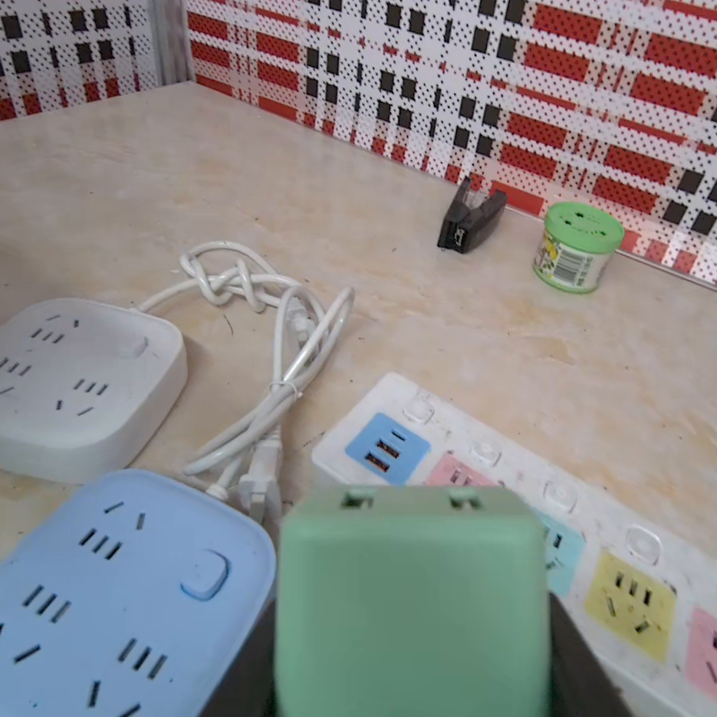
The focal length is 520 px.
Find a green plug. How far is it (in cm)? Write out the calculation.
Position in the image: (410, 631)
Endpoints: (275, 647), (551, 647)
Span in the image = 551 - 275 = 276 px
Physical span ~ 3.9 cm
Distance = focal length * physical span / span in the image = 520 * 3.9 / 276 = 7.3 cm
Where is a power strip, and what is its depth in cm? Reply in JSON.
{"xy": [713, 654], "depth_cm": 21.2}
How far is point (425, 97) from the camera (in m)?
0.629
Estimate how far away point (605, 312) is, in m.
0.447
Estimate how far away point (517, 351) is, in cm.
39.0
